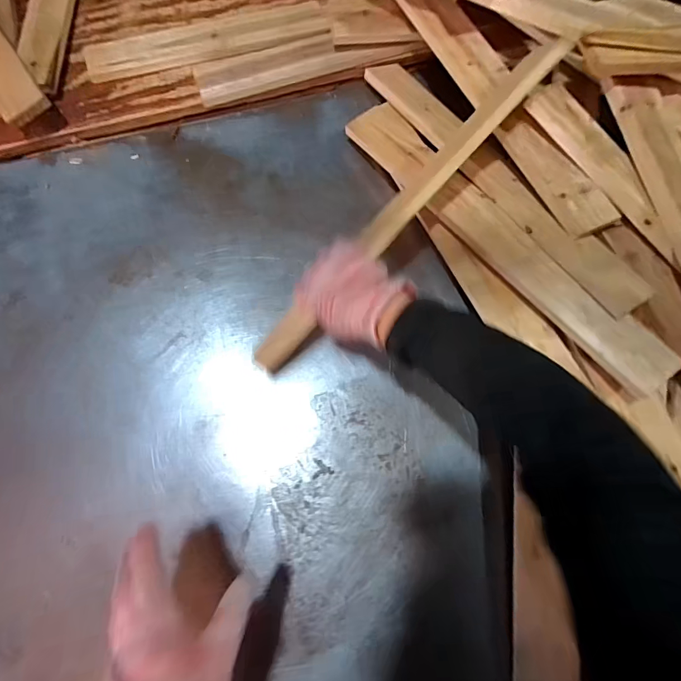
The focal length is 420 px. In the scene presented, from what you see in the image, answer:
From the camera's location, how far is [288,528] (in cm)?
48.4

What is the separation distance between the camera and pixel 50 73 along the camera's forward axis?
0.596 metres

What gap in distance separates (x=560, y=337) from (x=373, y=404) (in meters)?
0.229

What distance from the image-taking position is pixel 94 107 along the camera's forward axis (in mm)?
609

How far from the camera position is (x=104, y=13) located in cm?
65.4

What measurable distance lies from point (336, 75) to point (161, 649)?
28.61 inches

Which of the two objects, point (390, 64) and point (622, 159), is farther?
point (390, 64)

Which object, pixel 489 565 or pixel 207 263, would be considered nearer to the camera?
pixel 489 565

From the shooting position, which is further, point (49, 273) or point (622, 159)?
point (49, 273)

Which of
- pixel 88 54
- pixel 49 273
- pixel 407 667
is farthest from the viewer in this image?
pixel 88 54

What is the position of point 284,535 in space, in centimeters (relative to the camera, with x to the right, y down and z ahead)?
(-6.4, 22.3, 48.2)

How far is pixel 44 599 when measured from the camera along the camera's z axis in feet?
1.488

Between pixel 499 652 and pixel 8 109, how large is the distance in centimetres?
88.1

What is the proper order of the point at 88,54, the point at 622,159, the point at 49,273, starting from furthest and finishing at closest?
1. the point at 88,54
2. the point at 49,273
3. the point at 622,159

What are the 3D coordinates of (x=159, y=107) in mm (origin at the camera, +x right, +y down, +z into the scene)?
(-266, -341, 612)

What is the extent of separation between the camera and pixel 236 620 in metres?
0.318

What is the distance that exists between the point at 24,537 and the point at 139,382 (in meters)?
0.204

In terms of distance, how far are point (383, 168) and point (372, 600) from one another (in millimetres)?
540

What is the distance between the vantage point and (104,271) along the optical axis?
1.828 ft

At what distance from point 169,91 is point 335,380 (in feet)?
1.606

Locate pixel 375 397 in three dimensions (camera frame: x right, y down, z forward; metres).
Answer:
(0.044, 0.071, 0.528)

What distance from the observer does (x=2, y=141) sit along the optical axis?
603mm

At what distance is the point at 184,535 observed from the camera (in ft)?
1.561
